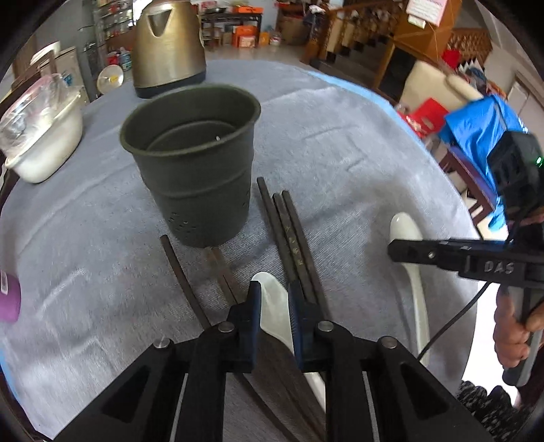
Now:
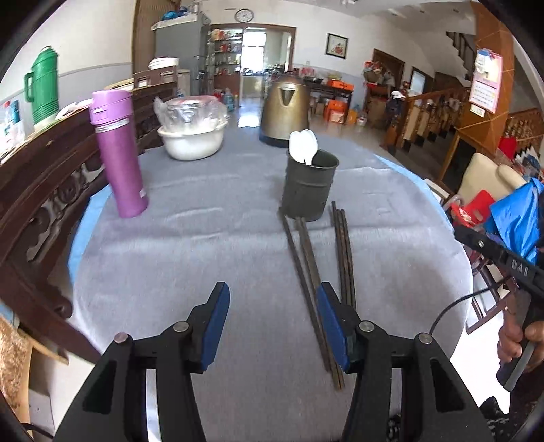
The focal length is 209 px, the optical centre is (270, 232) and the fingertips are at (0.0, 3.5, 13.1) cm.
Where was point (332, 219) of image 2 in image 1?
[267, 216]
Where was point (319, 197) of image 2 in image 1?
[230, 202]
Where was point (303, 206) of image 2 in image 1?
[203, 228]
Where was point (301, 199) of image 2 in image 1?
[194, 219]
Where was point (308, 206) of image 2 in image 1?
[215, 223]
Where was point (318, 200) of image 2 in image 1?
[232, 207]
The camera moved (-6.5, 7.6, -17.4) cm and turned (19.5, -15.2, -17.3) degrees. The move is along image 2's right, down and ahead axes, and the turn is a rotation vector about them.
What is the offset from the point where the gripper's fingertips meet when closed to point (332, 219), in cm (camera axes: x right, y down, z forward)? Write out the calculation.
Match in image 1: (267, 216)
Lens distortion: small
Without the rotation = (267, 216) rotated by (-19.5, 15.2, 17.3) degrees = (318, 297)
Shift in y = 297 - 219 = 78 px
Pixels from centre = 297 - 232 = 65 px
Depth = (focal length · move down - pixels from centre · move ahead) / shift = (209 · 7.6 - 65 · (-17.4)) / 78 = (1588.4 - (-1131)) / 78 = 2719.4 / 78 = 34.9 cm
Right of the camera ≈ 10.7 cm
Down from the camera ≈ -2.3 cm
From the fingertips = (right, down, depth) - fingertips = (10.7, -2.3, 34.9) - (0.0, 3.5, 13.1) = (10.7, -5.8, 21.8) cm
Between the fingers? no
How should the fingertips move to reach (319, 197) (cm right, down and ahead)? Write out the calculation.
Match in image 1: (230, 202)
Lens distortion: small
Without the rotation = (230, 202) rotated by (-19.5, 15.2, 17.3) degrees = (285, 271)
Shift in y = 271 - 197 = 74 px
Pixels from centre = 271 - 232 = 39 px
Depth = (focal length · move down - pixels from centre · move ahead) / shift = (209 · 7.6 - 39 · (-17.4)) / 74 = (1588.4 - (-678.6)) / 74 = 2267 / 74 = 30.6 cm
Right of the camera ≈ 7.3 cm
Down from the camera ≈ -5.3 cm
From the fingertips = (right, down, depth) - fingertips = (7.3, -5.3, 30.6) - (0.0, 3.5, 13.1) = (7.3, -8.8, 17.5) cm
Between the fingers? no
